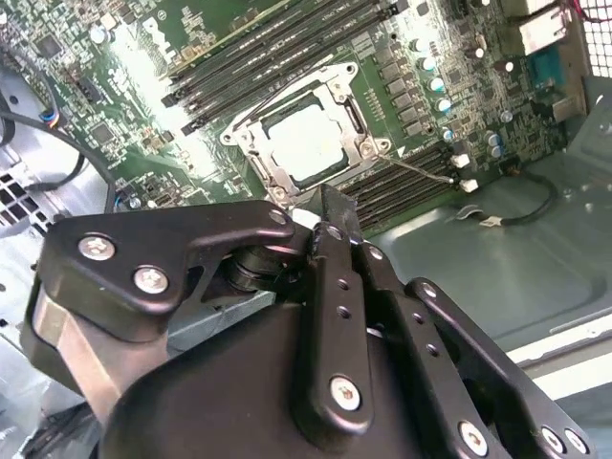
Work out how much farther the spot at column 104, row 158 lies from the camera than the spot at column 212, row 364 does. 8.2 inches
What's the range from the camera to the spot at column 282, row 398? 2.6 inches
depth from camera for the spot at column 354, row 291 3.6 inches
